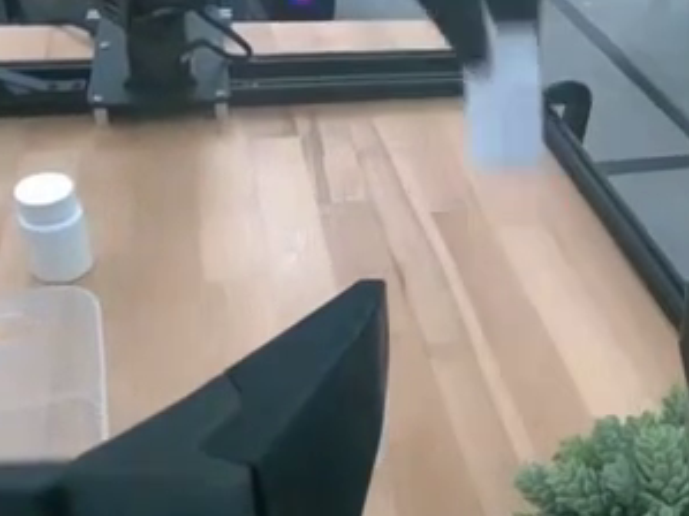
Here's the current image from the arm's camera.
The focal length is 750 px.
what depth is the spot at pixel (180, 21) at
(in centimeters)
70.3 cm

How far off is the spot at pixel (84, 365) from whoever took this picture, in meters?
0.514 m

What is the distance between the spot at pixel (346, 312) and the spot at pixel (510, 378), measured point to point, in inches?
17.2 in

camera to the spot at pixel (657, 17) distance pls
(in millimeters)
3151 mm

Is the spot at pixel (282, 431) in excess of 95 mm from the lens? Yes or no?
no

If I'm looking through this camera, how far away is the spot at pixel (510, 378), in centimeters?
50.8 cm

